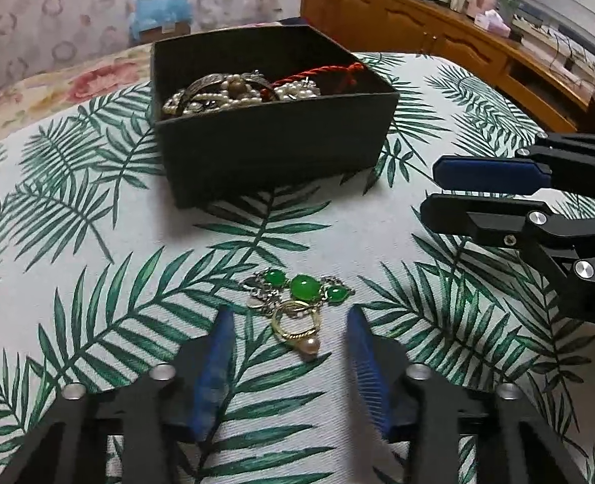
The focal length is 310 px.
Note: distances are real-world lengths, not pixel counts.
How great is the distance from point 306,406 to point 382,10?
69.44 inches

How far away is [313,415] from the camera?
11.0 centimetres

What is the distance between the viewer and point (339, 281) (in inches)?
5.74

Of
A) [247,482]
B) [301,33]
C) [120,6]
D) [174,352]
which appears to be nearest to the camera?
[247,482]

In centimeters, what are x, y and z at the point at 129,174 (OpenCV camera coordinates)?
(-10.5, -4.2, 17.3)

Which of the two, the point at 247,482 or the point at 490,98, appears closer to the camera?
the point at 247,482

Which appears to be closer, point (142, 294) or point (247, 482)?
point (247, 482)

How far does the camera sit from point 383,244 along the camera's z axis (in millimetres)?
161

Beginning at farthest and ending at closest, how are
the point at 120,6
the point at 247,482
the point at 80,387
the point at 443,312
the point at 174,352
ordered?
the point at 120,6, the point at 443,312, the point at 174,352, the point at 247,482, the point at 80,387

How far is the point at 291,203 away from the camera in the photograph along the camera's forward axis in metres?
0.171

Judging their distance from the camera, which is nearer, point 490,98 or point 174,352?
point 174,352

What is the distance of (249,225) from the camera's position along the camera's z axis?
0.160 m

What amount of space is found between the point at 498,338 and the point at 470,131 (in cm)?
19.9

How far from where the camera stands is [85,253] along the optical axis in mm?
138

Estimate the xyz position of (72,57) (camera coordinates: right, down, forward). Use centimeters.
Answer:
(-134.3, -109.3, 124.7)

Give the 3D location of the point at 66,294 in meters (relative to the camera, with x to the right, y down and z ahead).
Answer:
(-0.116, 0.027, 0.124)

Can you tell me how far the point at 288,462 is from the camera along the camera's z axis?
0.097 m

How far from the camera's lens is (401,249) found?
0.160m

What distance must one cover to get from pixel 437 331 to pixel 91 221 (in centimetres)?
19.2

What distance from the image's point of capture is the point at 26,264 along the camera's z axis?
0.420ft

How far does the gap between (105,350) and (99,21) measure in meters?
2.011

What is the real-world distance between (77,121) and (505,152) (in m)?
0.387

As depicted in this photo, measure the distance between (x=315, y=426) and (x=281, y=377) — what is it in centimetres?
2.5
